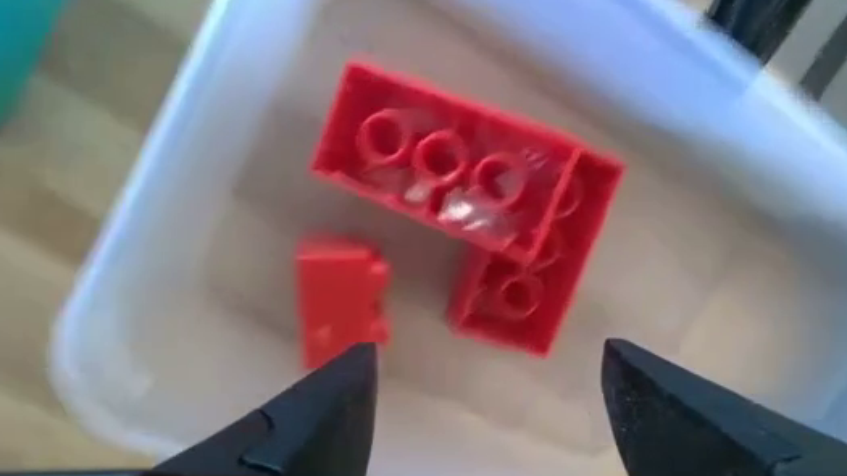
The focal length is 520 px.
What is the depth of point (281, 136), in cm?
16.1
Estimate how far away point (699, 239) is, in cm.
19.9
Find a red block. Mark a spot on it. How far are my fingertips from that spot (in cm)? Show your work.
Where the fingertips would meet: at (497, 361), depth ≈ 10.9 cm
Red block: at (341, 268), depth ≈ 13.9 cm
Forward = object depth - fingertip depth = 13.9 - 10.9 = 3.0 cm
Right of the fingertips ≈ -3.8 cm
Down from the fingertips ≈ -2.0 cm
Straight-line distance = √(forward² + right² + down²) = √(3.0² + (-3.8)² + (-2.0)²) = 5.2 cm
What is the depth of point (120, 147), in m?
0.152
